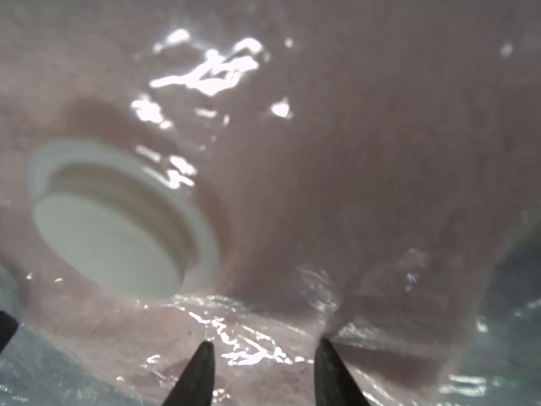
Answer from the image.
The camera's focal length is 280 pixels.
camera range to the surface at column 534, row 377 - 0.09 metres
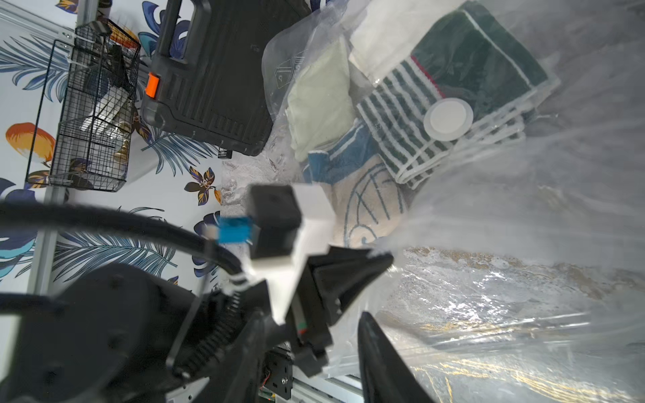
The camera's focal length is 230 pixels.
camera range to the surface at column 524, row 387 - 0.25 metres
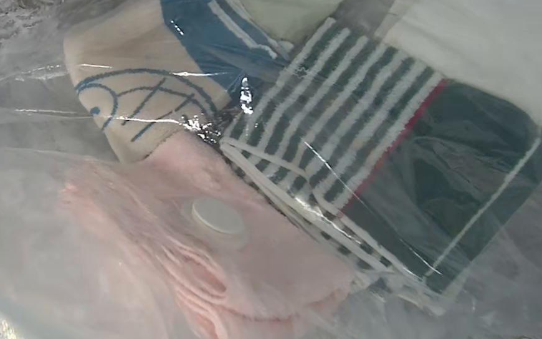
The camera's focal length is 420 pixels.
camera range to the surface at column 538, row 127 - 0.46 metres
